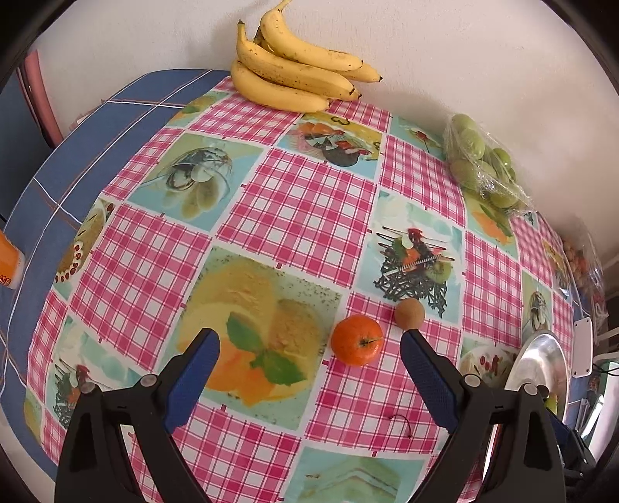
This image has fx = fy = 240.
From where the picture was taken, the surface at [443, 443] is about 6 inches away.
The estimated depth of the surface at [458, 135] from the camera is 10 inches.
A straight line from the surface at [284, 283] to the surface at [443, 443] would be 8 inches long.
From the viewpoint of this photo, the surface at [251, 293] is 7 inches away.
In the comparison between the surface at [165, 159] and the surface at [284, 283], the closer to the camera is the surface at [284, 283].
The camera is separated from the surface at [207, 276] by 7 inches.
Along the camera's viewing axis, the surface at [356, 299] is 8 inches out.
